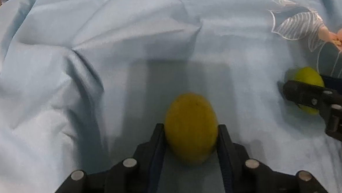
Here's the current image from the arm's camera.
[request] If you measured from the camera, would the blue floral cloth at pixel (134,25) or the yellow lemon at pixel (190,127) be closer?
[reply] The yellow lemon is closer to the camera.
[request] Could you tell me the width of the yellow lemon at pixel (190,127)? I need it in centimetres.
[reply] I'd estimate 3.3 centimetres.
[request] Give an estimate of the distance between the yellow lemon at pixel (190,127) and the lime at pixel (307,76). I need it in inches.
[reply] About 4.6 inches.
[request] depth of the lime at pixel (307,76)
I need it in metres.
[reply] The lime at pixel (307,76) sits about 0.137 metres away.
